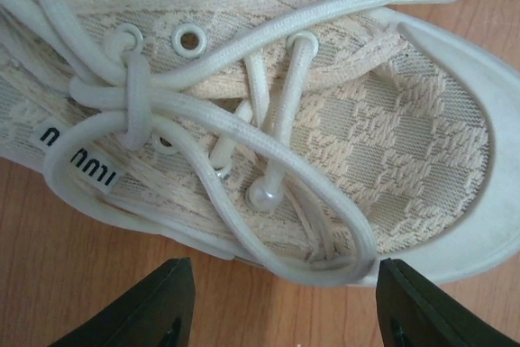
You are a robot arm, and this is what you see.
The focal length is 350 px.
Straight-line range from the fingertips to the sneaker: 4.2 centimetres.
